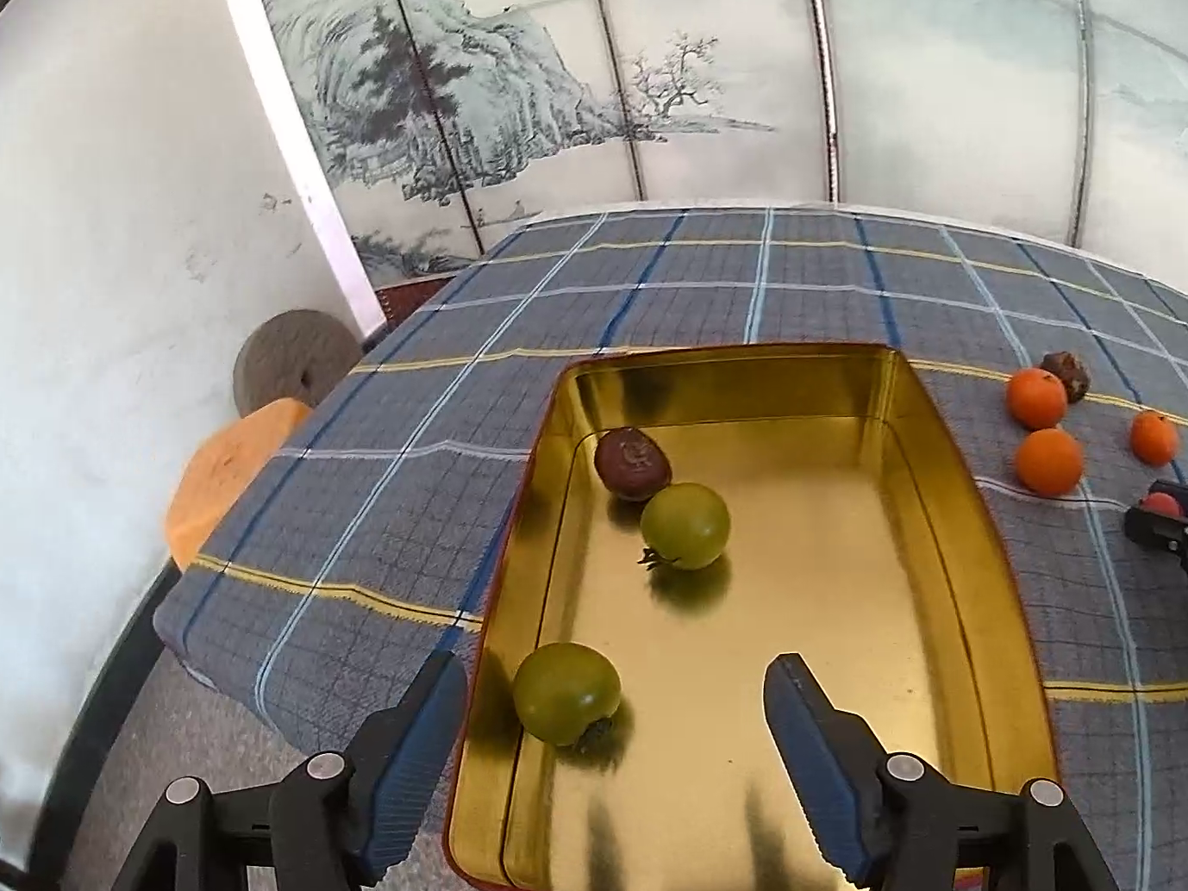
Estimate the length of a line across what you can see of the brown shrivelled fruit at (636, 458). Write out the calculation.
True size ≈ 3.1 cm
Endpoints: (604, 482), (656, 444)
Size in the image = √((656 - 604)² + (482 - 444)²) = 64 px
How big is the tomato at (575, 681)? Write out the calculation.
True size ≈ 3.6 cm
Endpoints: (520, 721), (606, 659)
Size in the image = √((606 - 520)² + (721 - 659)²) = 106 px
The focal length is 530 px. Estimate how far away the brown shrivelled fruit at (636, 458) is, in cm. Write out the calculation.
Depth = focal length × true size / size in the image = 530 × 3.1 / 64 = 25.7 cm
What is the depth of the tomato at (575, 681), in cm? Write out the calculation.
Depth = focal length × true size / size in the image = 530 × 3.6 / 106 = 18.0 cm
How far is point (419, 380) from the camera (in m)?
0.390
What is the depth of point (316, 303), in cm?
144.6
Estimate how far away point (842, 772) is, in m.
0.070
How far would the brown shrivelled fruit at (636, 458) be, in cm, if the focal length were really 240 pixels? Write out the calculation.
Depth = focal length × true size / size in the image = 240 × 3.1 / 64 = 11.6 cm
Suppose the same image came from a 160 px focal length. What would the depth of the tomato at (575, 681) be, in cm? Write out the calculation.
Depth = focal length × true size / size in the image = 160 × 3.6 / 106 = 5.4 cm
